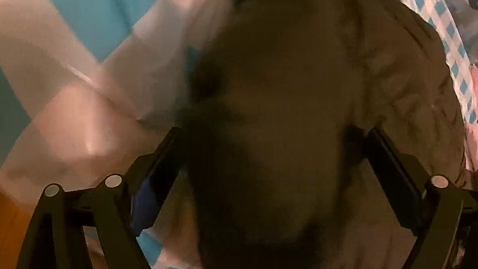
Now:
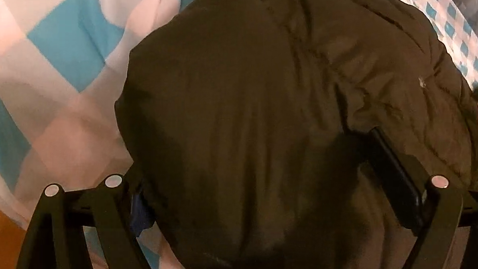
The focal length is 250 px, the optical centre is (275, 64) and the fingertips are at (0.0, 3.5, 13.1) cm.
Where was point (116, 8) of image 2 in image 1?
out of view
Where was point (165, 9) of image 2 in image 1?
out of view
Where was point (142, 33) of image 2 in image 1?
[182, 1]
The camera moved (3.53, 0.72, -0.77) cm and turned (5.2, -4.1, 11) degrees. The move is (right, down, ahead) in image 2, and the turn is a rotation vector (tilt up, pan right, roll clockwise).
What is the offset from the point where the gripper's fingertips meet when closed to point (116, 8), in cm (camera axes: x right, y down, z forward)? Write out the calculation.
Match in image 1: out of view, so can't triangulate
Estimated depth ~ 13.7 cm
Right of the camera ~ -10.5 cm
Down from the camera ~ -3.7 cm
Offset = (right, down, depth) - fingertips = (-10.5, -3.7, 13.7) - (0.0, 3.5, 13.1) = (-10.5, -7.2, 0.6) cm
Would closing now pinch that exact spot? no
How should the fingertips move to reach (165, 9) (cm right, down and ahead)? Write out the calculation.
Match in image 1: out of view, so can't triangulate
Estimated depth ~ 15.9 cm
Right of the camera ~ -7.7 cm
Down from the camera ~ -3.8 cm
Offset = (right, down, depth) - fingertips = (-7.7, -3.8, 15.9) - (0.0, 3.5, 13.1) = (-7.7, -7.3, 2.8) cm
Would closing now pinch that exact spot? no
